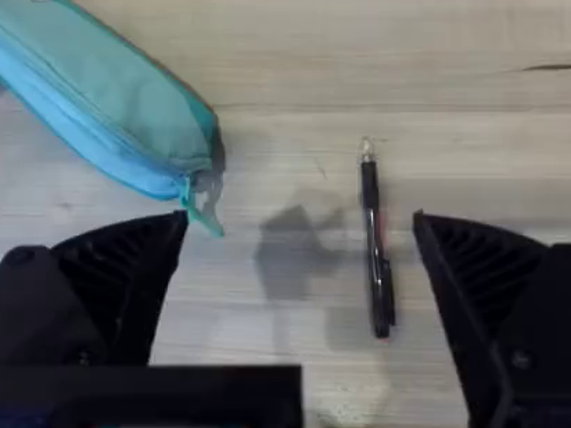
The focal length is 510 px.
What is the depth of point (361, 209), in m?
0.379
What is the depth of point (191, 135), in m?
0.348
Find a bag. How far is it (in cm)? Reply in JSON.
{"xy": [121, 111], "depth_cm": 31.5}
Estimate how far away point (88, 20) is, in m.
0.373
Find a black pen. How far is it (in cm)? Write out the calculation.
Pixel: (377, 262)
Opposite edges: (368, 138), (385, 339)
Size in the image = sqrt((385 - 368)**2 + (339 - 138)**2) = 202 px
Actual size ~ 14.6 cm
Distance = focal length * actual size / size in the image = 510 * 14.6 / 202 = 36.9 cm
